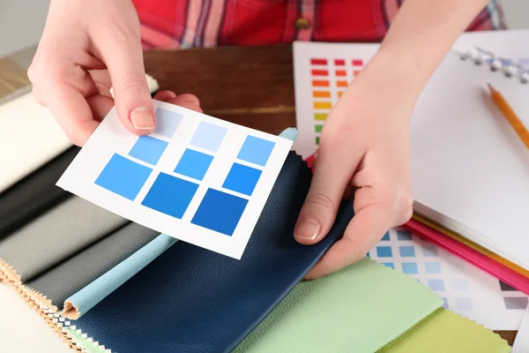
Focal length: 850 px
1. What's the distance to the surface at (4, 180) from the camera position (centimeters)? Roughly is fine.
68 centimeters
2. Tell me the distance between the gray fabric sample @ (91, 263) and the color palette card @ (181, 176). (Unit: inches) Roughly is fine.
4 inches
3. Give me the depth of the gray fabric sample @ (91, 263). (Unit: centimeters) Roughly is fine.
61 centimeters
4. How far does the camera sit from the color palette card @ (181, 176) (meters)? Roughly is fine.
0.61 meters
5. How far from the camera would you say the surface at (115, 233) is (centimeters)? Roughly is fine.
65 centimeters
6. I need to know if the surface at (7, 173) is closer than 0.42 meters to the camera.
No
